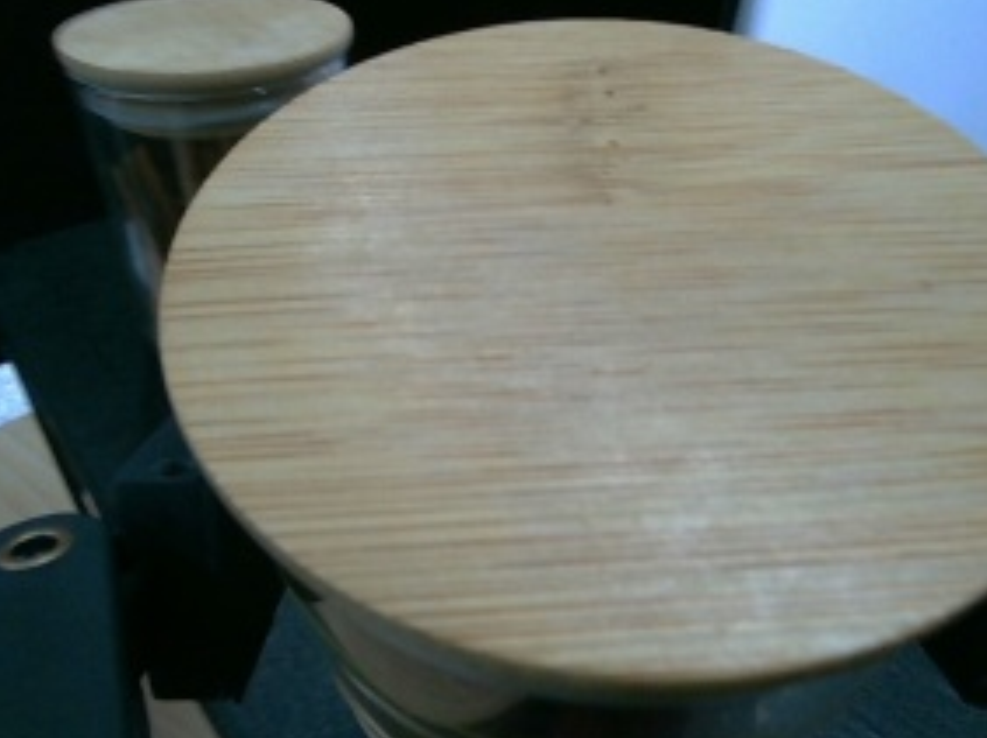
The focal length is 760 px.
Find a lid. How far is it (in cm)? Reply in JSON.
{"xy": [211, 40], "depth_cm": 17.3}
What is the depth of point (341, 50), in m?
0.176
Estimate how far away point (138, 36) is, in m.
0.172
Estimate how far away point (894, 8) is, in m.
1.440
